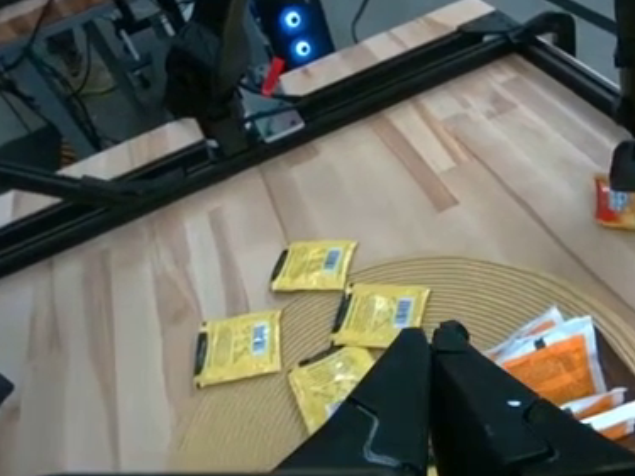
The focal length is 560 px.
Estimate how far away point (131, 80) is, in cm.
262.1
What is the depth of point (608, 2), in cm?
241.4
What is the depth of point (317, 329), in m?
0.47
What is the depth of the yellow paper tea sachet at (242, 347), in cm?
49.9
